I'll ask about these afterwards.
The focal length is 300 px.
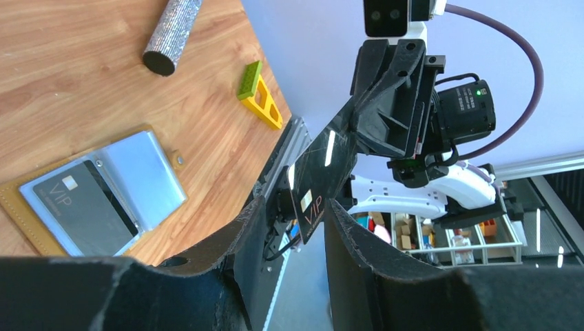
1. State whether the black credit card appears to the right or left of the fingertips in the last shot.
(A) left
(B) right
A
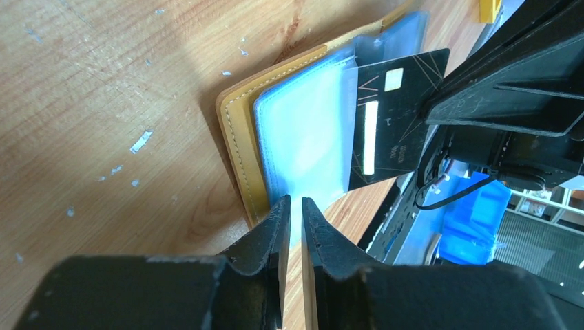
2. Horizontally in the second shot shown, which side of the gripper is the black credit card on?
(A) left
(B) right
B
